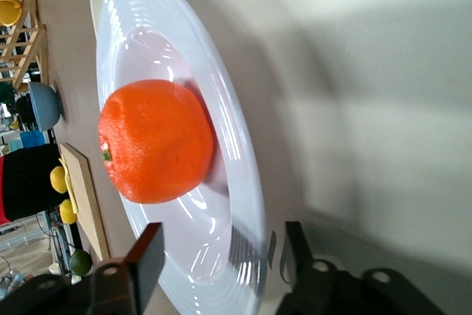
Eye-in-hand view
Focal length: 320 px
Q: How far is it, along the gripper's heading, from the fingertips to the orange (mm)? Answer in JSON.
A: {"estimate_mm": 14}
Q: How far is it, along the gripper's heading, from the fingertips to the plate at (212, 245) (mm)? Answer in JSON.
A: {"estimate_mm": 45}
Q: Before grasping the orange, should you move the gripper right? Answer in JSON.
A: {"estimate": false}
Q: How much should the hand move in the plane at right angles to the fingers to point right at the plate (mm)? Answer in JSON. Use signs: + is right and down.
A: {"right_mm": -10, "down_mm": 30}
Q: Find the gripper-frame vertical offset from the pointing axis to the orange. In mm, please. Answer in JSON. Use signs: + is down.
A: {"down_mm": -48}
